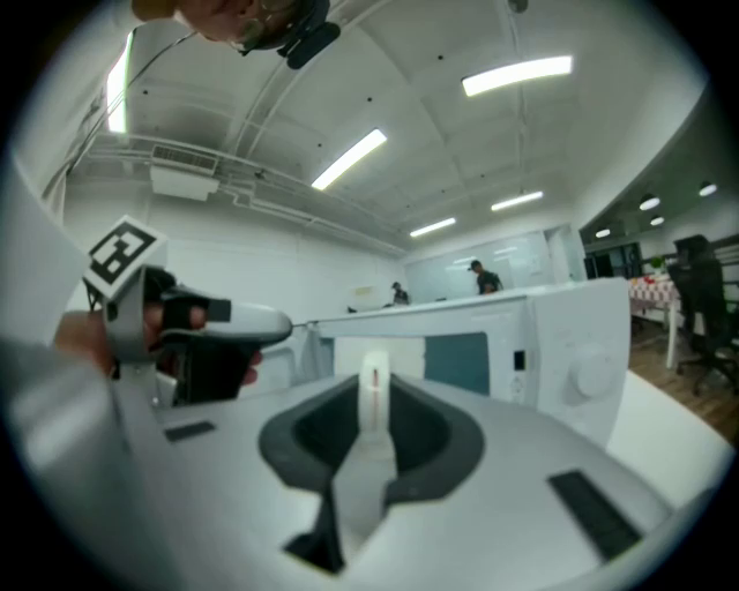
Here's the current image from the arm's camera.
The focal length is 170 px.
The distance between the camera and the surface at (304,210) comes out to 331 cm.
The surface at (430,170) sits 333 cm from the camera.
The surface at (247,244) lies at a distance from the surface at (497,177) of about 573 cm.
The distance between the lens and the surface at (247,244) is 264 cm.
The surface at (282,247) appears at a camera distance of 314 cm.
